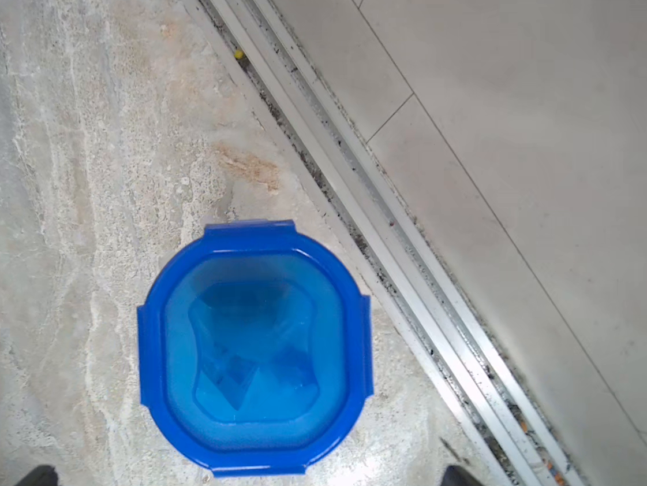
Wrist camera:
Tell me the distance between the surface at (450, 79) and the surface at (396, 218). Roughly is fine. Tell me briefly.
About 13 cm, straight-line.
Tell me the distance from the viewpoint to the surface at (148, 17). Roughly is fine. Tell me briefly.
I'd estimate 28 cm.
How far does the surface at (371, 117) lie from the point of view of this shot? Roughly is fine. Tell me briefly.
Around 32 cm.
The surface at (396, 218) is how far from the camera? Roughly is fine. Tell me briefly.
It's 35 cm away.
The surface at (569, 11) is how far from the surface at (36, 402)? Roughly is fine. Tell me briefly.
About 36 cm.
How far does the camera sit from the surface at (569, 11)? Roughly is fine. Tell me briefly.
Estimated at 17 cm.
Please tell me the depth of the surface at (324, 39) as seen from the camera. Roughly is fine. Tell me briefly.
Estimated at 31 cm.
